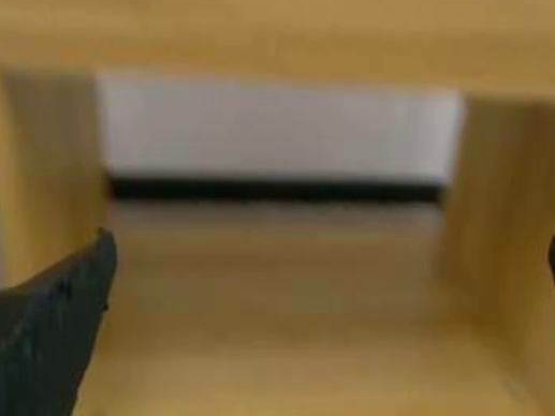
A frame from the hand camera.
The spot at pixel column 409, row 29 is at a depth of 38 cm.
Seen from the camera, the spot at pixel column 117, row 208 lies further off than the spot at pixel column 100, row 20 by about 73 cm.
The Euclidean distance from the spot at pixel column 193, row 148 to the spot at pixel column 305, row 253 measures 36 cm.
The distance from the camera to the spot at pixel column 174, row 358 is 63 cm.
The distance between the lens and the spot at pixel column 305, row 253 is 83 cm.
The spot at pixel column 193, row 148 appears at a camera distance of 108 cm.
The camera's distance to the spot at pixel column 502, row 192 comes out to 71 cm.
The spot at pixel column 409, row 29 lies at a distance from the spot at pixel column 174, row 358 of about 41 cm.
